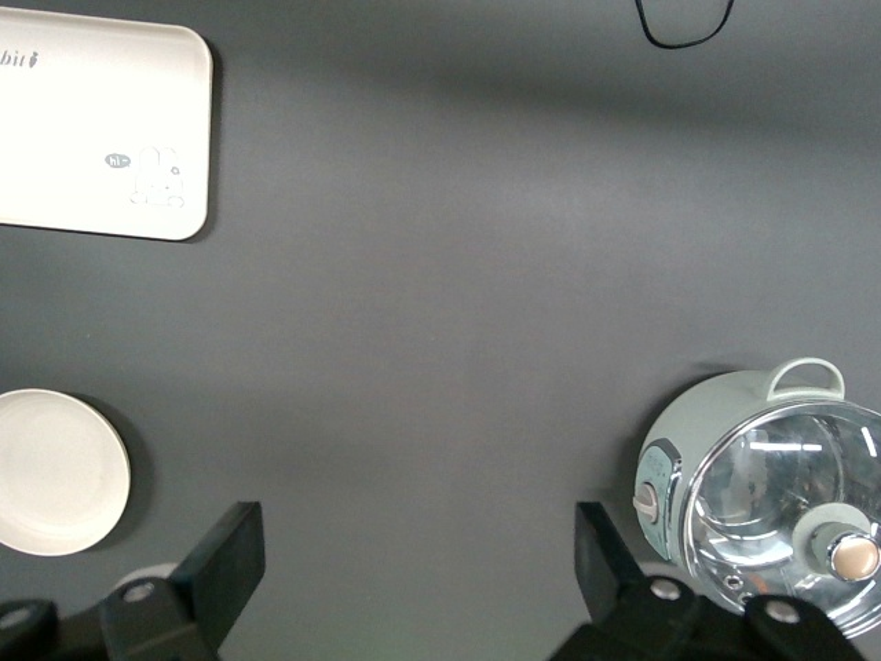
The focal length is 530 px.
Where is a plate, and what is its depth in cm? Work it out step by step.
Location: (65, 475)
Endpoints: (65, 395), (65, 554)
Size in the image = 554 - 395 = 159 px
Physical size ≈ 19.0 cm
Depth = focal length · physical size / size in the image = 530 · 19.0 / 159 = 63.3 cm
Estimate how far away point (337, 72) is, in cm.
57.1
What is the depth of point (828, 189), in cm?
58.8
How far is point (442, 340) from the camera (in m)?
0.61
